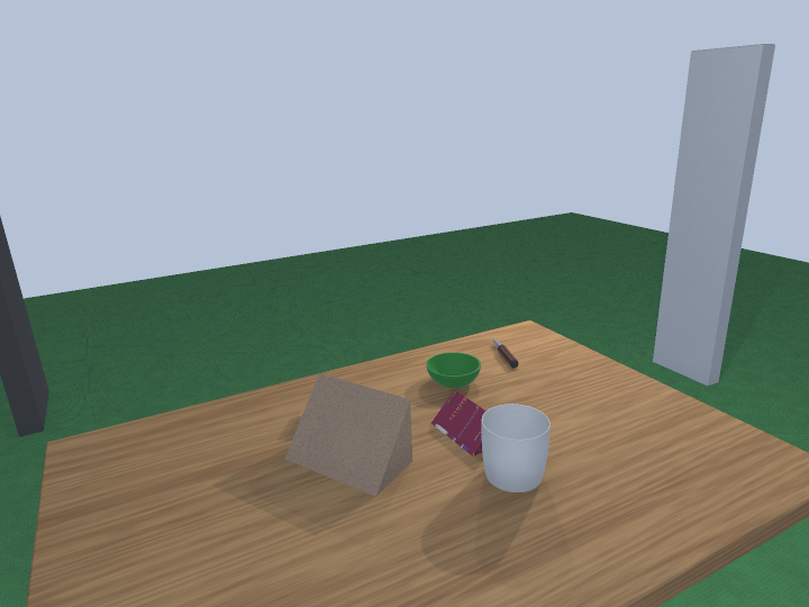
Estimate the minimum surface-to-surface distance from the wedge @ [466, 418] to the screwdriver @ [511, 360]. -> Around 19 cm.
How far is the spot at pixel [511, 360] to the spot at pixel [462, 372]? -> Around 10 cm.
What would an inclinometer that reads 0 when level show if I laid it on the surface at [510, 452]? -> Around 89 deg.
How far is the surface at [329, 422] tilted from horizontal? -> Around 48 deg.
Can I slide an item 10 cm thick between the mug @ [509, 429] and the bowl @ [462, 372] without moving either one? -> Yes.
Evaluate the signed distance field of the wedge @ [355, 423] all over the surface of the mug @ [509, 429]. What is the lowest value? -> Around 9 cm.
